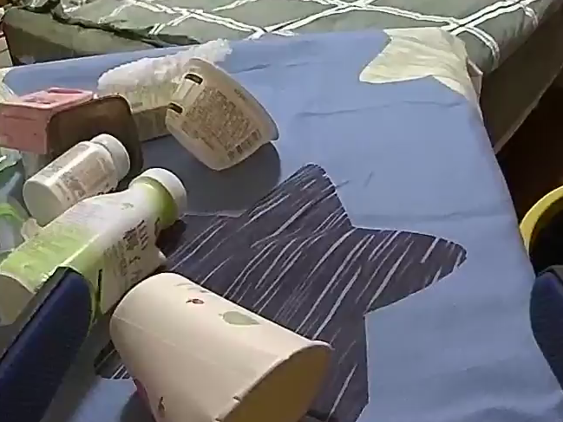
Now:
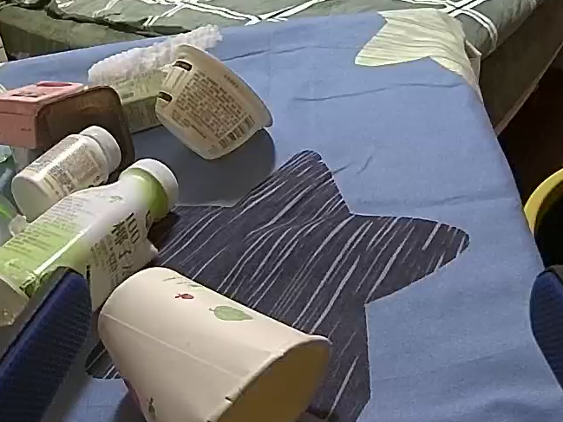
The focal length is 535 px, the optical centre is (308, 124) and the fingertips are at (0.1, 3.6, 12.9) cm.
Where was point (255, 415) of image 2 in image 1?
[259, 416]
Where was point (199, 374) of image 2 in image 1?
[208, 375]
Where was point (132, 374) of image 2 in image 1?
[142, 374]
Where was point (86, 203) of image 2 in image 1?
[98, 209]
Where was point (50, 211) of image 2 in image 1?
[63, 216]
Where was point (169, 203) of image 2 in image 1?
[177, 211]
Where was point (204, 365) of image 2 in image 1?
[213, 366]
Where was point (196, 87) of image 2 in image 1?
[206, 100]
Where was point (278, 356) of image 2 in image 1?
[284, 360]
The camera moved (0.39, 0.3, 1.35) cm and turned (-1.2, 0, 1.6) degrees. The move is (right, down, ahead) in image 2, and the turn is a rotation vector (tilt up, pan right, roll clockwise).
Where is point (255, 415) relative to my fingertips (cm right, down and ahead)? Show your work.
Match in image 1: (259, 416)
Lens distortion: too large to triangulate
Depth ≈ 18.5 cm
Right of the camera ≈ -2.1 cm
Down from the camera ≈ 11.3 cm
Offset = (right, down, depth) - fingertips = (-2.1, 11.3, 18.5) - (0.1, 3.6, 12.9) = (-2.2, 7.7, 5.6) cm
Would closing now pinch that exact spot? no
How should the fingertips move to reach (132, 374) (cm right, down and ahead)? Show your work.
Match in image 1: (142, 374)
Lens distortion: too large to triangulate
Depth ≈ 19.8 cm
Right of the camera ≈ -7.4 cm
Down from the camera ≈ 10.5 cm
Offset = (right, down, depth) - fingertips = (-7.4, 10.5, 19.8) - (0.1, 3.6, 12.9) = (-7.5, 6.9, 6.9) cm
Would closing now pinch that exact spot? no
